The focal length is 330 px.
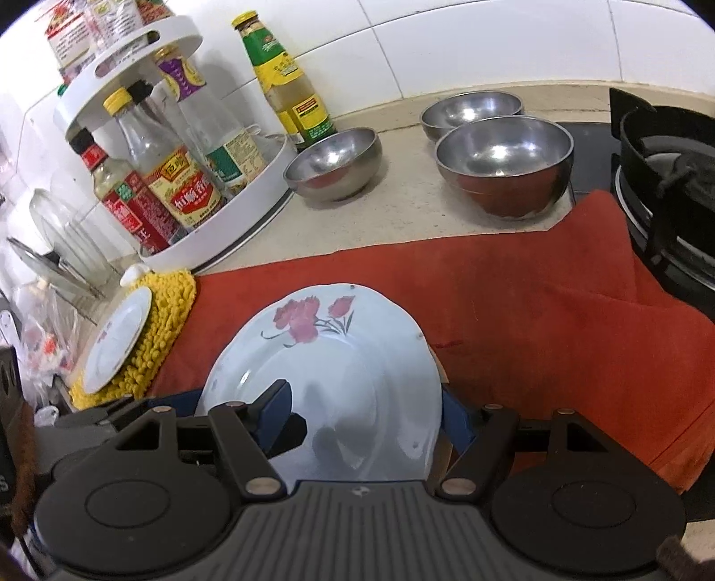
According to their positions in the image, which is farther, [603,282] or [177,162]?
[177,162]

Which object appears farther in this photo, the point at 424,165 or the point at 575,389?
the point at 424,165

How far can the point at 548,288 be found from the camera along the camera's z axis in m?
0.172

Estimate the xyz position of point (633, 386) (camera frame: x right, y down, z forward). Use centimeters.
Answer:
(11.9, 3.3, 10.5)

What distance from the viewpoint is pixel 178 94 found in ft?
0.892

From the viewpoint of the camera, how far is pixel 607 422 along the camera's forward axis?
4.34 inches

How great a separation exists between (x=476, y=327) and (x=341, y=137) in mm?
298

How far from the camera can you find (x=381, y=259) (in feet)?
0.854

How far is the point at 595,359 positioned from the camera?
4.93 inches

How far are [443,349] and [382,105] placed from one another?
402 mm

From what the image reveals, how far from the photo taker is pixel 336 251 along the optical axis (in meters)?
0.296

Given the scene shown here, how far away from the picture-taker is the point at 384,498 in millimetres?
53

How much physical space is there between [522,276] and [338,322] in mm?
121

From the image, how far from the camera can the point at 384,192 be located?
336 millimetres

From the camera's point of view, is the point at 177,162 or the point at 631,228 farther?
the point at 177,162

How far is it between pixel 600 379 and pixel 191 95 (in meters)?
0.431

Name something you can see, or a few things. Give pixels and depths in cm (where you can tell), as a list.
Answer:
- black gas stove (670, 178)
- yellow shaggy mat (165, 313): 33.4 cm

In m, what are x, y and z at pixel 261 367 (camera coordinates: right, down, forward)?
(-0.058, 0.033, 0.191)
